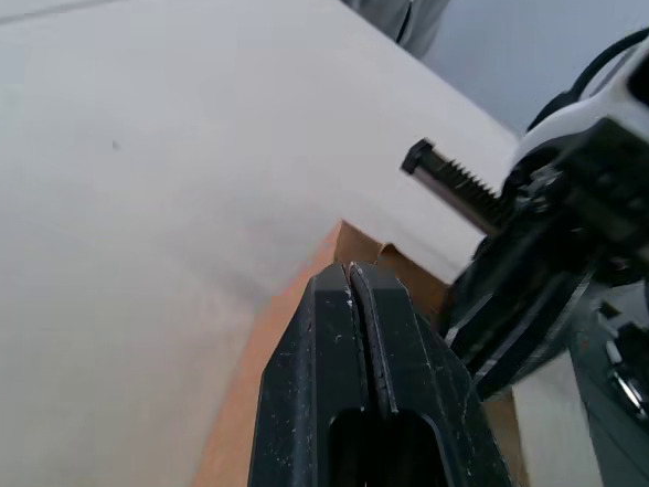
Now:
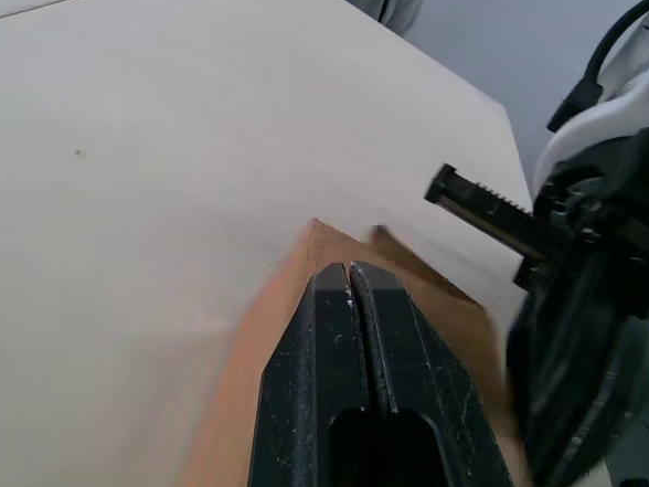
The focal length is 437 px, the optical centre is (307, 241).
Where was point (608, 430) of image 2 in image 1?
moved
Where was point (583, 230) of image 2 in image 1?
moved
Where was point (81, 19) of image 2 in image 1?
[118, 20]
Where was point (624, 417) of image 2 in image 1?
moved
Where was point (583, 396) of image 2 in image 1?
moved
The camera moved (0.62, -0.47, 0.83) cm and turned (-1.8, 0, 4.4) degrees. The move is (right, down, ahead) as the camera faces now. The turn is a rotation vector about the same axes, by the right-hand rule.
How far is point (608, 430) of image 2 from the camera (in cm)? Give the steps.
Same point in image 1: it moved, so can't triangulate
Estimated depth ≈ 9.2 cm
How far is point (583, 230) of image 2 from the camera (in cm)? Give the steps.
Same point in image 1: it moved, so can't triangulate
Estimated depth ≈ 12.2 cm
